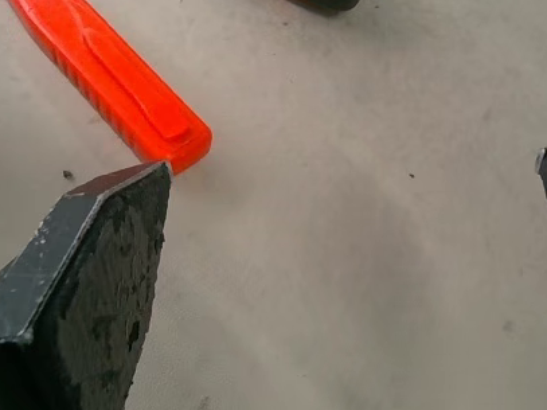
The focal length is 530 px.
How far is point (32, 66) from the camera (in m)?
0.14
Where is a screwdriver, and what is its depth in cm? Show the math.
Pixel: (129, 94)
Edges: (41, 47), (87, 4)
Apparent size = sqrt((87 - 41)^2 + (47 - 4)^2) = 63 px
Physical size: about 1.7 cm
Distance = focal length * physical size / apparent size = 530 * 1.7 / 63 = 14.3 cm
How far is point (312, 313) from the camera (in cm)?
12.6
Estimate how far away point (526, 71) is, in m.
0.19
